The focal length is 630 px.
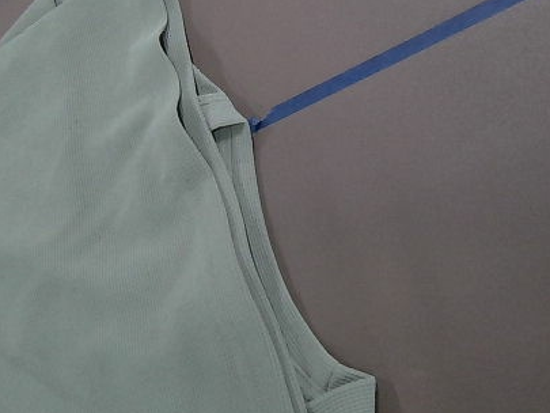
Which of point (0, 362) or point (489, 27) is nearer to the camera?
point (489, 27)

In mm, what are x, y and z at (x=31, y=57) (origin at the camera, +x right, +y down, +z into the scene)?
(-179, -110, 473)

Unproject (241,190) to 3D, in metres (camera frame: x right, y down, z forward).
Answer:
(-0.019, -0.009, 0.358)

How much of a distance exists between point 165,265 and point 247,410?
96 millimetres

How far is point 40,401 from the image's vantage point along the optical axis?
38.2 centimetres

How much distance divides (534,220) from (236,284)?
15.5 cm

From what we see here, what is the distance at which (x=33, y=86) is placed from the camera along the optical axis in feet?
1.52

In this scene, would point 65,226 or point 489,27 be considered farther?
point 65,226

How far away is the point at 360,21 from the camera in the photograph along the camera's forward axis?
35.1cm

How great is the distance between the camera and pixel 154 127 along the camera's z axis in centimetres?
39.3

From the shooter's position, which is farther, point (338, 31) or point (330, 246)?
point (338, 31)

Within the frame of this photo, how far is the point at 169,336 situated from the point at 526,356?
7.30 inches

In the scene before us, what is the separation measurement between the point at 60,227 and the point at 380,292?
0.21 m

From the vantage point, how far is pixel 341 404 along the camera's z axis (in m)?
0.29

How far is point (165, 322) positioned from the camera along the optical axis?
0.35 metres

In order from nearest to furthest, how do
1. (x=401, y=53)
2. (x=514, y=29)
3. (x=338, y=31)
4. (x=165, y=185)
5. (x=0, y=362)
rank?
(x=514, y=29) → (x=401, y=53) → (x=338, y=31) → (x=165, y=185) → (x=0, y=362)

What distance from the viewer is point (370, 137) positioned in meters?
0.33

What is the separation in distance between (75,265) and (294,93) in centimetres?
17.0

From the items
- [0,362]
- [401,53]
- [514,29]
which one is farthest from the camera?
[0,362]

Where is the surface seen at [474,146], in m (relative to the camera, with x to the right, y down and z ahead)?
(0.098, -0.030, 0.301)

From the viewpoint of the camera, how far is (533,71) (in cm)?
29.8

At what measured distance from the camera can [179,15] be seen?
0.42 meters

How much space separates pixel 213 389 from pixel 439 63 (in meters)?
0.21
